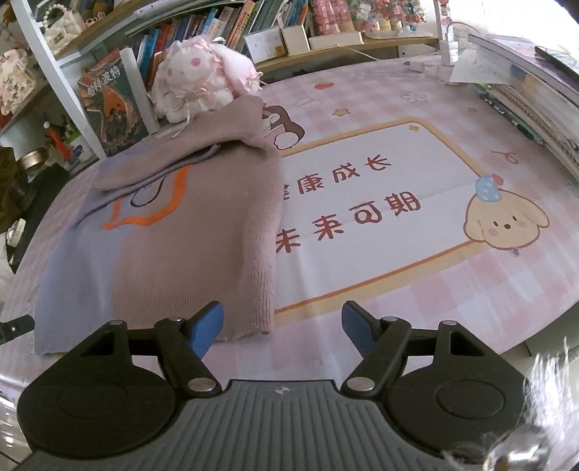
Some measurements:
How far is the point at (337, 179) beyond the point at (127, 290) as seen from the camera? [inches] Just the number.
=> 1.5
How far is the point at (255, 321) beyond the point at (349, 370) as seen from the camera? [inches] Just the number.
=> 1.2
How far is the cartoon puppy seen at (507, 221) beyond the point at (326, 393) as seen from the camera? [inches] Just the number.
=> 4.7
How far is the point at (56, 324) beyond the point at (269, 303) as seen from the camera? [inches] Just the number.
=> 1.8
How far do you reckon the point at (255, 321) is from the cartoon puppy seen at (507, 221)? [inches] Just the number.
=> 8.9
